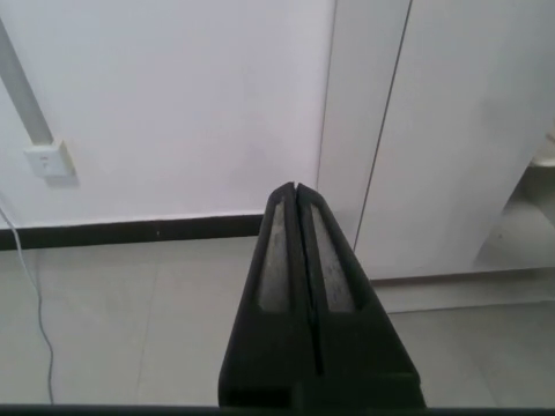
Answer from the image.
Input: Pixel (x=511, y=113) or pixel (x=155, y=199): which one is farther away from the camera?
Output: pixel (x=155, y=199)
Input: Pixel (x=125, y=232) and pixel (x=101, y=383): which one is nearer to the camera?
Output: pixel (x=101, y=383)
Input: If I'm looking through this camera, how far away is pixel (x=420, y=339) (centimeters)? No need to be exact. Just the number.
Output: 69
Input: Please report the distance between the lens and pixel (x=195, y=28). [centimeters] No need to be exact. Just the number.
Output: 56
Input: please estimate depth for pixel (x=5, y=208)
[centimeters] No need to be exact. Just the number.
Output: 71
